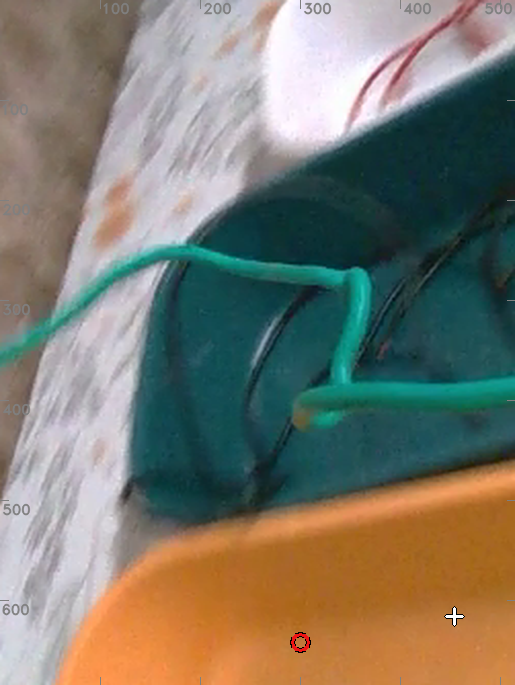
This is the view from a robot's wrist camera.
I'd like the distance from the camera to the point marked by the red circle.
The z-distance from the camera to the point marked by the red circle is 11.0 in.
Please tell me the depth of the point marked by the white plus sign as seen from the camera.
Seen from the camera, the point marked by the white plus sign lies at a depth of 10.0 in.
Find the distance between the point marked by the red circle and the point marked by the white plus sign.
The real-world distance between the point marked by the red circle and the point marked by the white plus sign is approximately 2.3 in.
